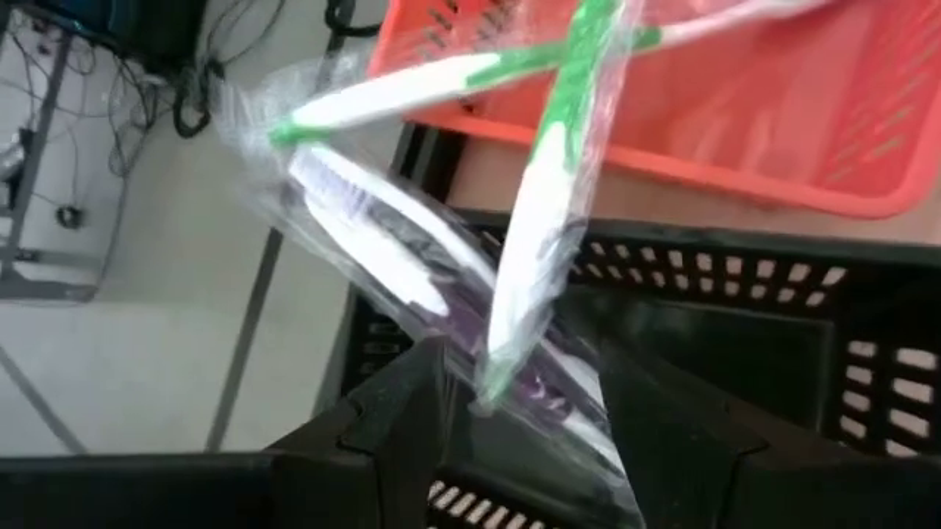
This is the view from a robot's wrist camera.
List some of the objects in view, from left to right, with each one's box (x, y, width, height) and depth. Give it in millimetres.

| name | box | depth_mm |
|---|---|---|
| black plastic basket | [343, 220, 598, 236] | 134 |
| red plastic basket | [371, 0, 570, 217] | 142 |

